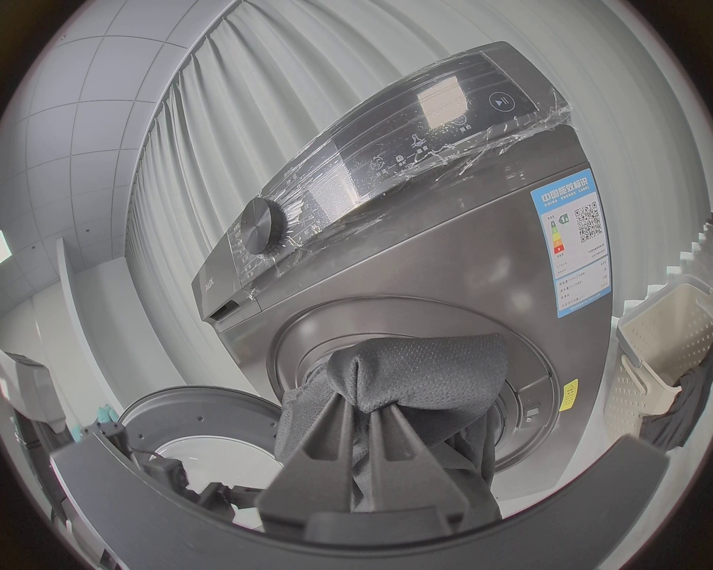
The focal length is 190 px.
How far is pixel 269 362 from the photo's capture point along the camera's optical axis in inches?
11.73

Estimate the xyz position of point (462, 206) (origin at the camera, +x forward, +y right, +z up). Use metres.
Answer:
(0.125, 0.078, 0.057)

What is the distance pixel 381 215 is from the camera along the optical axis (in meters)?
0.15

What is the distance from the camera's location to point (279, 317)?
238mm

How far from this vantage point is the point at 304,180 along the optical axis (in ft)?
0.54

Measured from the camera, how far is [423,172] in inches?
4.68

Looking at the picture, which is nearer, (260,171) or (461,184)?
(461,184)

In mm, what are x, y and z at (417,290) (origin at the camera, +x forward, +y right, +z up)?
(161, 52, -5)

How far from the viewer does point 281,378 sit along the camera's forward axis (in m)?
0.32

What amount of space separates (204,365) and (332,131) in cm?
238.0

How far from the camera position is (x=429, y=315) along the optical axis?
6.78 inches

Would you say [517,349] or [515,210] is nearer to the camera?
[515,210]

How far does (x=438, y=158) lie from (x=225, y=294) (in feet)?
1.02

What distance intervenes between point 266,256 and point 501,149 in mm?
233

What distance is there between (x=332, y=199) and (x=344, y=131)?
0.06 meters

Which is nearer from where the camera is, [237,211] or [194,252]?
[237,211]

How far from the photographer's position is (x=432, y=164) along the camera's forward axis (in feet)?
0.38
